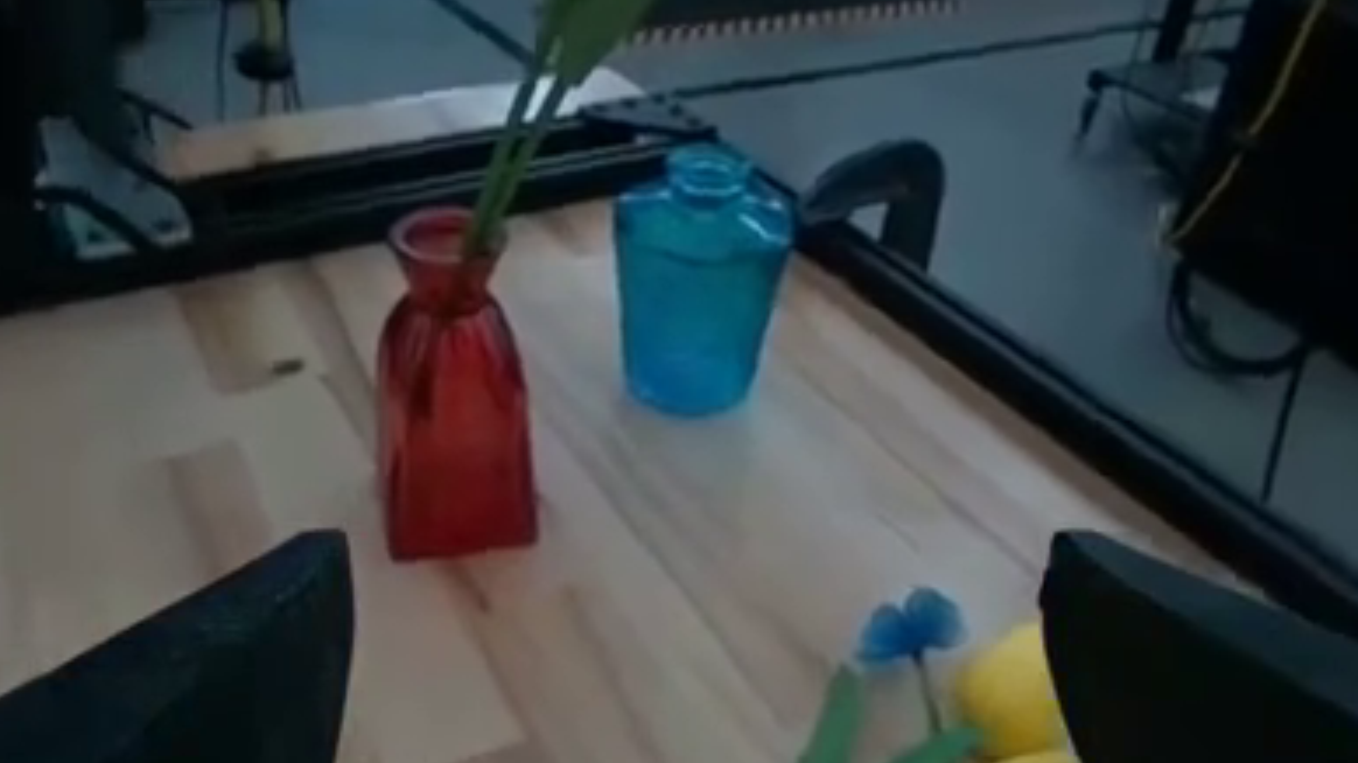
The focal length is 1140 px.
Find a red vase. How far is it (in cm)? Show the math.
Pixel: (456, 397)
Endpoints: (434, 210), (464, 555)
Span in pixels = √((464 − 434)² + (555 − 210)²) = 346 px
Actual span ≈ 11.5 cm
Distance from the camera = focal length × actual span ÷ span in pixels = 1140 × 11.5 ÷ 346 = 37.9 cm
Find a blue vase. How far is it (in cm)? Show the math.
Pixel: (705, 222)
Endpoints: (703, 148), (703, 414)
Span in pixels = 414 − 148 = 266 px
Actual span ≈ 10.4 cm
Distance from the camera = focal length × actual span ÷ span in pixels = 1140 × 10.4 ÷ 266 = 44.6 cm
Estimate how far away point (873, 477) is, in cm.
43.1
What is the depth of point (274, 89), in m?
1.281
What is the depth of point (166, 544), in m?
0.385
